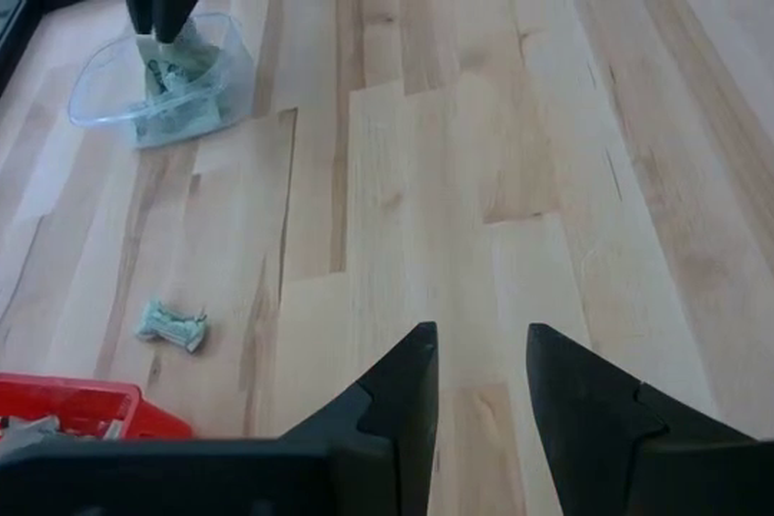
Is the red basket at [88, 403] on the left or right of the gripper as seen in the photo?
left
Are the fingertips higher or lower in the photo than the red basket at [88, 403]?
higher
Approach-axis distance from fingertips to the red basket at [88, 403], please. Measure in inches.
3.9
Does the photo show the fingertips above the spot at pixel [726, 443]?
yes
